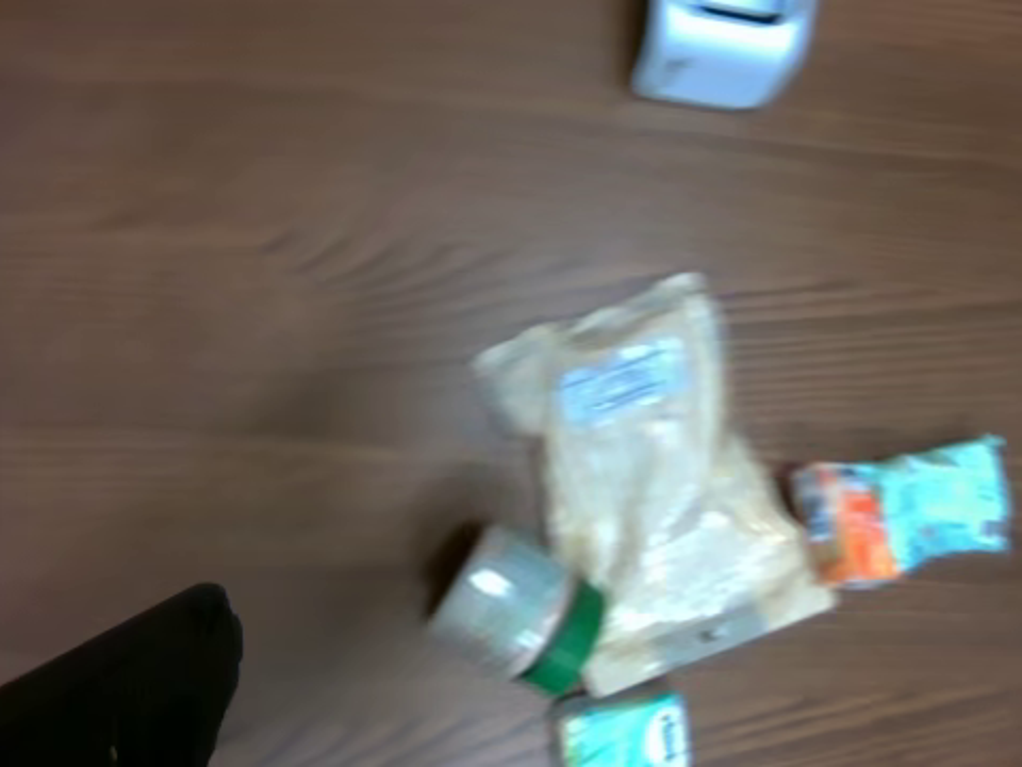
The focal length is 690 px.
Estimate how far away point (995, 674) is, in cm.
49.4
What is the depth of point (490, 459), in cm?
42.4
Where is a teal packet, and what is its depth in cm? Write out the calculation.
Pixel: (624, 731)
Opposite edges: (556, 728), (686, 728)
Span in pixels = 686 - 556 = 130 px
Real span ≈ 7.9 cm
Depth = focal length * real span / span in pixels = 690 * 7.9 / 130 = 41.9 cm
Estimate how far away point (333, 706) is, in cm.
39.7
